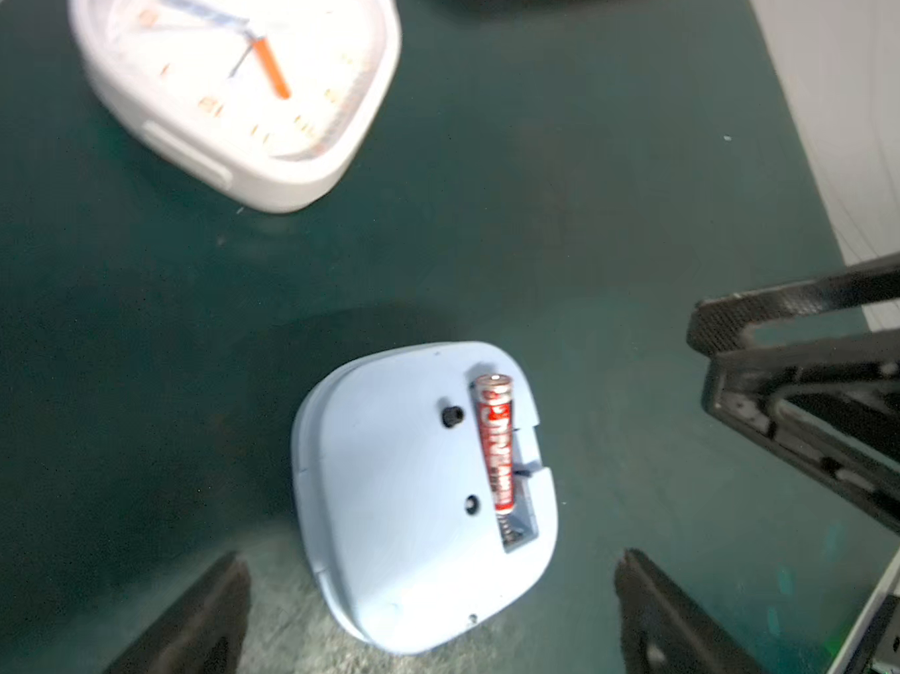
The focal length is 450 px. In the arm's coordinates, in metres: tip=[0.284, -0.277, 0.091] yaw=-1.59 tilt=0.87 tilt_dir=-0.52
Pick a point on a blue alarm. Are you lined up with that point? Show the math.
Blue alarm: at (400, 497)
Going straight down, the gripper lands at: (365, 553)
Gap right in the picture ≈ 0.011 m
Gap up in the picture ≈ 0.014 m
Picture right, in the arm's axes = (cos(yaw), sin(yaw)) = (cos(-1.59), sin(-1.59)) = (-0.019, -1.000)
Picture up, in the arm's axes = (-sin(yaw), cos(yaw)) = (1.000, -0.019)
Move = gap right × picture right + gap up × picture up = 0.011 × (-0.019, -1.000) + 0.014 × (1.000, -0.019) = (0.014, -0.011) m
New position = tip + move = (0.284, -0.277) + (0.014, -0.011) = (0.298, -0.288) m
Length of the move = √(0.014² + (-0.011)²) = 0.018 m
Lined up (within 0.02 m)? 0.018 < 0.02, so yes
